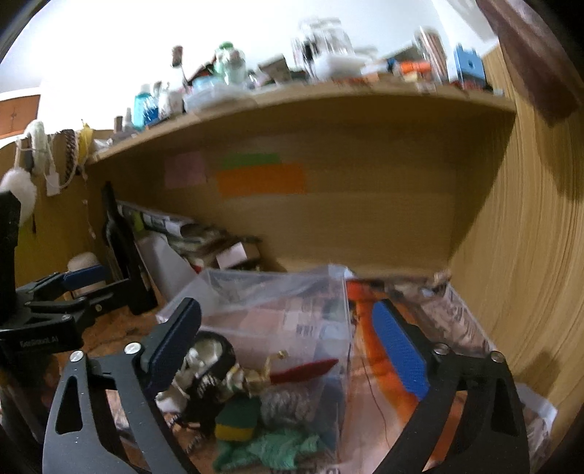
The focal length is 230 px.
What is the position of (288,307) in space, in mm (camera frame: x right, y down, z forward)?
(4, 123, 411)

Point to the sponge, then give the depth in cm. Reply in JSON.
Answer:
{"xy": [237, 419], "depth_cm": 16.4}

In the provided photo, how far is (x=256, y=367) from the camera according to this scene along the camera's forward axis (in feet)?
0.90

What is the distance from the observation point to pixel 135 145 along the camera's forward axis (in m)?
0.29

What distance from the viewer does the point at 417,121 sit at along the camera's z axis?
0.973 feet

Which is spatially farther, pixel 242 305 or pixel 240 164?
pixel 240 164

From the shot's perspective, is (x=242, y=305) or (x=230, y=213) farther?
(x=230, y=213)

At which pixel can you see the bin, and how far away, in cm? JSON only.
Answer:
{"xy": [277, 310], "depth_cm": 40.6}

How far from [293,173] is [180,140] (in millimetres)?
230

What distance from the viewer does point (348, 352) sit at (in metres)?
0.29

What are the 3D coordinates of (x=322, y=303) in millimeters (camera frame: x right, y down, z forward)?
(68, 118, 415)

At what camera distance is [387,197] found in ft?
1.32

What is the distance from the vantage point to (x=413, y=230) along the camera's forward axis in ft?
1.33

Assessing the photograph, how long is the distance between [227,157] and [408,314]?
49.2cm

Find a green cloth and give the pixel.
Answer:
[277,449]

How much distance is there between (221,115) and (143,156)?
416 millimetres

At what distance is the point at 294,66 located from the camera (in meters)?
0.35

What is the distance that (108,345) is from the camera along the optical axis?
29.0 centimetres

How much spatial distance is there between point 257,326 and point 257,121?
12.96 inches

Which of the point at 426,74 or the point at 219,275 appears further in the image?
the point at 219,275
